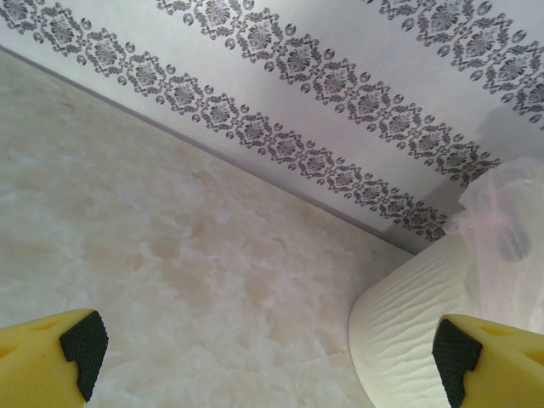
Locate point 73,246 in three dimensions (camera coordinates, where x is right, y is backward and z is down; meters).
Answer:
(-0.214, -0.368, 0.044)

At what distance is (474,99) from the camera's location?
1.501 feet

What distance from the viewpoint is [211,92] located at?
49.6 centimetres

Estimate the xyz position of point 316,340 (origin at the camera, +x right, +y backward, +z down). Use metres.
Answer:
(0.068, -0.451, 0.181)

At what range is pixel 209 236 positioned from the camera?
1.524 feet

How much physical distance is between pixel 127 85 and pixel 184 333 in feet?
1.211

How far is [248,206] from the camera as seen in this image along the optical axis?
0.534 m

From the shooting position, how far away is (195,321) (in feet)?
1.266

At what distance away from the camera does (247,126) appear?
1.741 ft

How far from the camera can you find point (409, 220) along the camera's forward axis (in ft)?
2.100

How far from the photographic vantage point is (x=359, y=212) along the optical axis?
0.639 meters

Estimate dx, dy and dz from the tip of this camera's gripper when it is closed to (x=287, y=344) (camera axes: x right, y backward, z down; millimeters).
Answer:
(27, -332, 142)

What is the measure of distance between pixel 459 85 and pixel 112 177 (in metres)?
0.481

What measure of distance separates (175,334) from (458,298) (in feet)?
0.980

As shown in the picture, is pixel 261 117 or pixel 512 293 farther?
pixel 261 117

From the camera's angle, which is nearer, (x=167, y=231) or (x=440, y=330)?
(x=440, y=330)

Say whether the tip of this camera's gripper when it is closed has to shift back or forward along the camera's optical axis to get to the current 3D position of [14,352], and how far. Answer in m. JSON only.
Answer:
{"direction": "back", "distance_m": 0.026}

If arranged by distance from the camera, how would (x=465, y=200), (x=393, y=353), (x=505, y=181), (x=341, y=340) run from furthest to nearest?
(x=341, y=340) → (x=393, y=353) → (x=465, y=200) → (x=505, y=181)

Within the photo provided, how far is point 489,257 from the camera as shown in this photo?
0.964ft

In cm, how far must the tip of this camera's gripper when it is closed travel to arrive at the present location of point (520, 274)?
26.8

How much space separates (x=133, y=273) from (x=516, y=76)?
53.9cm

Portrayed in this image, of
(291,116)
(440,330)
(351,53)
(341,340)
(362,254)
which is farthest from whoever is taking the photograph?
(362,254)

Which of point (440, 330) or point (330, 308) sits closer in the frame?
point (440, 330)

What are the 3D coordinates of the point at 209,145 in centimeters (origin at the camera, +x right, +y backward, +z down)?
(-9.6, -56.4, -10.3)

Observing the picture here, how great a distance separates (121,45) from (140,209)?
23.1cm

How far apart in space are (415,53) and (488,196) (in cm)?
21.6

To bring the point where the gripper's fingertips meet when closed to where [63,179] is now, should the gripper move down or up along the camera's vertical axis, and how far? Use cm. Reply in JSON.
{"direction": "up", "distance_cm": 6.7}
